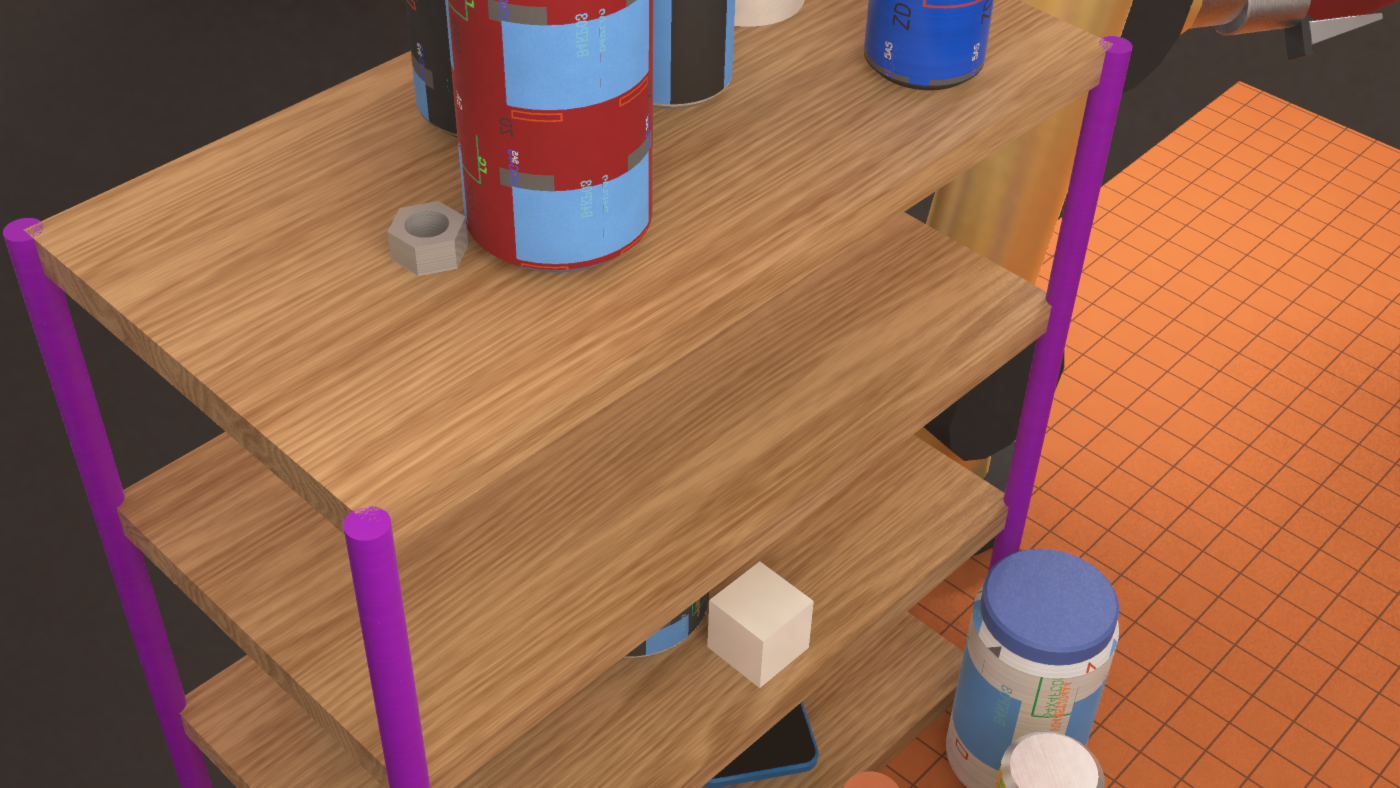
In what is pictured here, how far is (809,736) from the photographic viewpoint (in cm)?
101.2

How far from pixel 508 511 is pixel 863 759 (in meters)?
0.36

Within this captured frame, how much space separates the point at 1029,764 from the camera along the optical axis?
2.856 feet

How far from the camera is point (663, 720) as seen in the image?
33.34 inches

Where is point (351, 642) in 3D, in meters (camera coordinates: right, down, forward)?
(-0.142, 0.101, 0.691)

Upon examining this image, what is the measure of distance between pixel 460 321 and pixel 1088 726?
0.52 metres

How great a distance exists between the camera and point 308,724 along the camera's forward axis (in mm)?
840

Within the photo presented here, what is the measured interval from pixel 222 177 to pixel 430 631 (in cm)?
20.1

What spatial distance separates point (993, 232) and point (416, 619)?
18.26 inches

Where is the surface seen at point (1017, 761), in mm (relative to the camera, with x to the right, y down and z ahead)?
(163, 189, 872)

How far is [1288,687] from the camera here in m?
1.08

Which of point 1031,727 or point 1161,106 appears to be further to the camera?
point 1161,106

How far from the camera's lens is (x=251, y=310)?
2.012ft

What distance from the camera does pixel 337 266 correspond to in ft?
2.08

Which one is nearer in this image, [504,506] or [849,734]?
[504,506]

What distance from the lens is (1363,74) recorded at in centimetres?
285.2

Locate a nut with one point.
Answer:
(428, 238)

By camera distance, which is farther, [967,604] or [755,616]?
[967,604]
